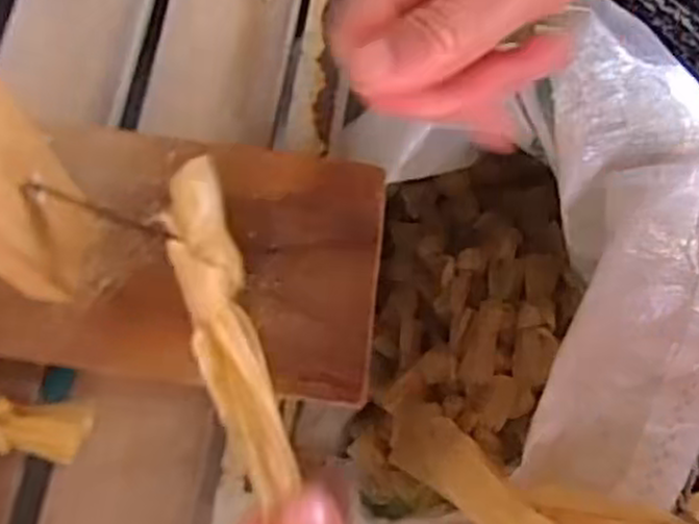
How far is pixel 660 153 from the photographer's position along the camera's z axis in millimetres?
352

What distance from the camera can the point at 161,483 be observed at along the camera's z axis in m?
0.336

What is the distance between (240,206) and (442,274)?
177mm

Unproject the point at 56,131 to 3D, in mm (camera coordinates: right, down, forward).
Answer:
(-123, -56, 356)

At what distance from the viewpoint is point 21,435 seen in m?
0.331

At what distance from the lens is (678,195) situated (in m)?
0.340

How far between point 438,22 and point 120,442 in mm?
214

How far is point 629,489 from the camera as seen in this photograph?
337 millimetres

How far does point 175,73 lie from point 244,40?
1.38 inches

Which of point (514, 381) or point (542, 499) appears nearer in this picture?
point (542, 499)

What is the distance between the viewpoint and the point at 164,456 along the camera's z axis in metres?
0.336

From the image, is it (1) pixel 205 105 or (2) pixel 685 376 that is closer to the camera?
(2) pixel 685 376

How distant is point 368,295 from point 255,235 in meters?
0.054

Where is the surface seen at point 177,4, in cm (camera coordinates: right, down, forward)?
(-8.0, -12.2, 38.3)

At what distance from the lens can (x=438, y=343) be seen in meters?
0.478

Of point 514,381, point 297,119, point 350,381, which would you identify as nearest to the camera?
point 350,381

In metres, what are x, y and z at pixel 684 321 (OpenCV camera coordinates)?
(0.146, 0.026, 0.334)

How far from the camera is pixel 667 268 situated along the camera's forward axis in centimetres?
33.5

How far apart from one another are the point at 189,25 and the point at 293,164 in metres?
0.092

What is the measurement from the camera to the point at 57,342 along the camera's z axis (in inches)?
13.29

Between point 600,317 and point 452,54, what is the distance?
16.0cm

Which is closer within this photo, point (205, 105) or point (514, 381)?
point (205, 105)

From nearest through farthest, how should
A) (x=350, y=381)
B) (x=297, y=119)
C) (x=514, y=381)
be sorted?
(x=350, y=381) → (x=297, y=119) → (x=514, y=381)
